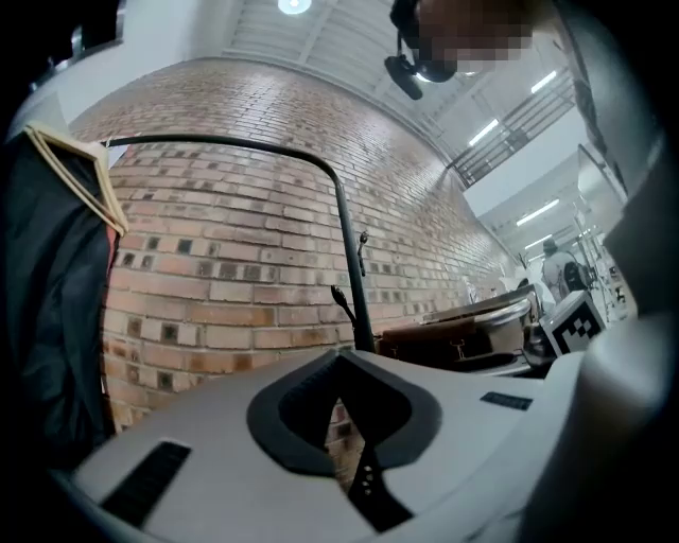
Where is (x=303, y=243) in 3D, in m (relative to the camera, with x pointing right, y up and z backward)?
(-0.130, 0.094, -0.547)

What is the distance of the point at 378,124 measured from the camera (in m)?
1.738

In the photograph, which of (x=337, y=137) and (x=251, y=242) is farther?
(x=337, y=137)

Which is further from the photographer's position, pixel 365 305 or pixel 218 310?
pixel 218 310

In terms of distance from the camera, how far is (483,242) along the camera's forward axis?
2.016 meters

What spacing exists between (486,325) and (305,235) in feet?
1.848

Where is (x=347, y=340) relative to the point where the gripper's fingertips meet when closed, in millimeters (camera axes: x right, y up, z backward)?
(12, -174, -381)

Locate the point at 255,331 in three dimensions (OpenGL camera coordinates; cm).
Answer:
(-22.8, -16.2, -38.0)

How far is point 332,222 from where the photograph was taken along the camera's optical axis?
0.645 meters

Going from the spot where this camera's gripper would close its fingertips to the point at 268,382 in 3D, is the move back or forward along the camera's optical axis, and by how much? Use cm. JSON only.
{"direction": "back", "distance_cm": 4.7}

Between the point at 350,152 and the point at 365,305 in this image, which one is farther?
the point at 350,152

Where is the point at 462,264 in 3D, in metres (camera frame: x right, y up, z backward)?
(1.024, 0.049, -1.178)

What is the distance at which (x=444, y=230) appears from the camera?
1.224 metres

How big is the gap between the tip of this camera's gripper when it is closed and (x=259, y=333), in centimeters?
37.2

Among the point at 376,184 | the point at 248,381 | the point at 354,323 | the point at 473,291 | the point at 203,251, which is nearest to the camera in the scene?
the point at 248,381

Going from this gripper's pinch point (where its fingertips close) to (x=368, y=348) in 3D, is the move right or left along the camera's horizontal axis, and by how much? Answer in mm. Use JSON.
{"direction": "right", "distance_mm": 38}

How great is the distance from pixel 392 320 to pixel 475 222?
288.8 centimetres

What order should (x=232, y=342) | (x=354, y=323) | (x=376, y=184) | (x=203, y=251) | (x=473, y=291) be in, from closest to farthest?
(x=354, y=323) < (x=232, y=342) < (x=203, y=251) < (x=473, y=291) < (x=376, y=184)

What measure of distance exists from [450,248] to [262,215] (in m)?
1.325

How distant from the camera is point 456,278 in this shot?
3.374ft

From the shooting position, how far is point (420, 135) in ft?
11.077

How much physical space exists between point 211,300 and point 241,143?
0.429 m

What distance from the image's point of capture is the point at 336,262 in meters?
0.582

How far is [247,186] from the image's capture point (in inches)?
20.49

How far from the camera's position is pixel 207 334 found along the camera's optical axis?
12.57 inches

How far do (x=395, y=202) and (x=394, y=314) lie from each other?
0.726m

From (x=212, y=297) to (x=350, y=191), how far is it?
756 millimetres
